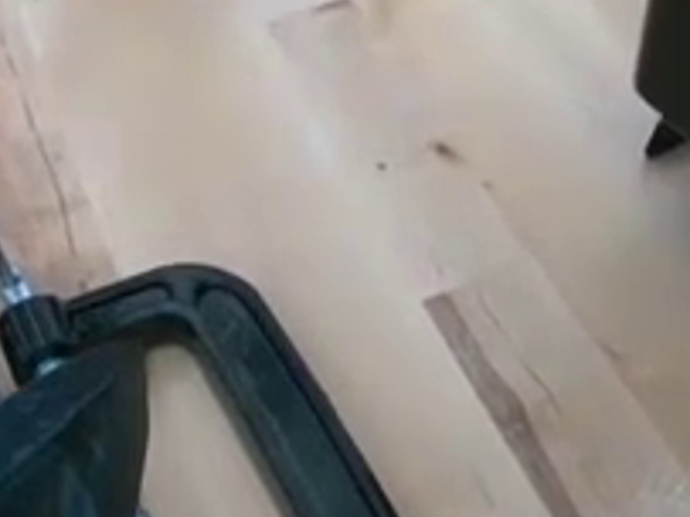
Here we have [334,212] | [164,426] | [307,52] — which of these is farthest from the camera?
[307,52]

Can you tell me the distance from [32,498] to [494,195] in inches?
13.20

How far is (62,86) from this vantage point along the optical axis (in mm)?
443

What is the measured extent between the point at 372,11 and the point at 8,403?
1.293 feet

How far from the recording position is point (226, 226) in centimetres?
39.6

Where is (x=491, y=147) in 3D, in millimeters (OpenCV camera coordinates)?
(55, -42, 415)

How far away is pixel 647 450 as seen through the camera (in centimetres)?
33.8

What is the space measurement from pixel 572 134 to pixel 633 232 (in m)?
0.050

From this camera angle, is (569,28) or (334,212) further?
(569,28)

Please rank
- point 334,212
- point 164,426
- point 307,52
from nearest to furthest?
point 164,426 < point 334,212 < point 307,52

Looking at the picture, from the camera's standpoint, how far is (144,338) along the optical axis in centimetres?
36.1

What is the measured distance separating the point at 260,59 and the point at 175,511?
0.641ft

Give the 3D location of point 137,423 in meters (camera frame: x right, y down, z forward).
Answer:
(-0.019, 0.015, 0.103)

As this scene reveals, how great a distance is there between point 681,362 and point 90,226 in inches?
8.27

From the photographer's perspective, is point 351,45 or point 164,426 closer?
point 164,426

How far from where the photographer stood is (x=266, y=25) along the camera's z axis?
460mm

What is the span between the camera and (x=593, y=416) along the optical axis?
34.5cm

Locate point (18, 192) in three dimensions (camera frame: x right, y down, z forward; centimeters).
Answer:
(-12.2, -2.5, 41.0)

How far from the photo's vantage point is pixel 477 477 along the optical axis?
33.5cm

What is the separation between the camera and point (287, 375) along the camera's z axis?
0.344 metres

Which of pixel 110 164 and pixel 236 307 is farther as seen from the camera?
pixel 110 164

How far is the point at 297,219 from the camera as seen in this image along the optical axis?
1.304 ft

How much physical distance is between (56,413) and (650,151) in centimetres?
35.2
